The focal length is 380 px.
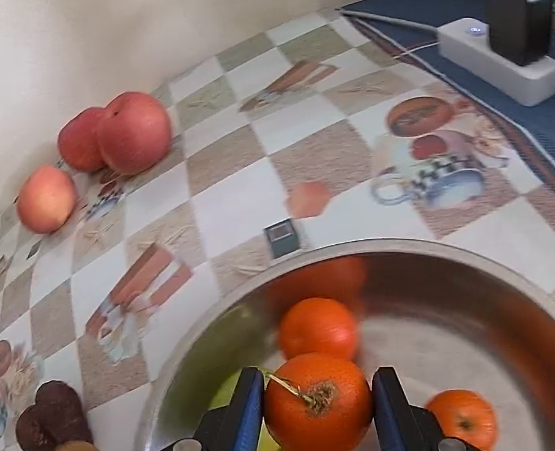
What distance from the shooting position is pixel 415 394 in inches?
6.23

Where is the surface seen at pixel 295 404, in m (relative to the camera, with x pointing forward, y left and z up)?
(0.101, -0.005, -0.052)

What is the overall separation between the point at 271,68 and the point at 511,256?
0.302 meters

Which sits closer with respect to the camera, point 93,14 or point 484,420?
point 484,420

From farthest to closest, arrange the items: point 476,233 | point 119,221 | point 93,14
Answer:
point 93,14, point 119,221, point 476,233

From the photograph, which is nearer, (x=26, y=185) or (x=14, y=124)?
(x=26, y=185)

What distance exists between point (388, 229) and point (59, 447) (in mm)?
280

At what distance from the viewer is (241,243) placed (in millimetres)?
246

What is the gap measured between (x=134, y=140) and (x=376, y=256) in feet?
0.798

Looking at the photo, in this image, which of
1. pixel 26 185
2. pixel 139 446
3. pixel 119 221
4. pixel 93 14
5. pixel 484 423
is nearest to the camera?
pixel 484 423

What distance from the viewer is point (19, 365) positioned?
270 mm

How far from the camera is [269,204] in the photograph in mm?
255

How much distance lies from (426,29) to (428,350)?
0.328 metres

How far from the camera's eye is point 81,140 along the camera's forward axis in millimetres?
359

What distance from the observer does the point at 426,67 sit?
0.302m

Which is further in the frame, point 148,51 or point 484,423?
point 148,51

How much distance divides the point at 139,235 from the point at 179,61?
0.269 metres

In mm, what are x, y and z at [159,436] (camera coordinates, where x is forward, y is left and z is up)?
(164, 64, -105)

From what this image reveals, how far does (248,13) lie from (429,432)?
47.8 cm

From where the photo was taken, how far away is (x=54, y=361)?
0.838 feet

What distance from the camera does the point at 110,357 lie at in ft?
0.777

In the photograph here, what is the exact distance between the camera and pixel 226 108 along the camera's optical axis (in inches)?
14.43

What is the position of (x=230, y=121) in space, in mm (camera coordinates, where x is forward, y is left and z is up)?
(344, 45, 99)
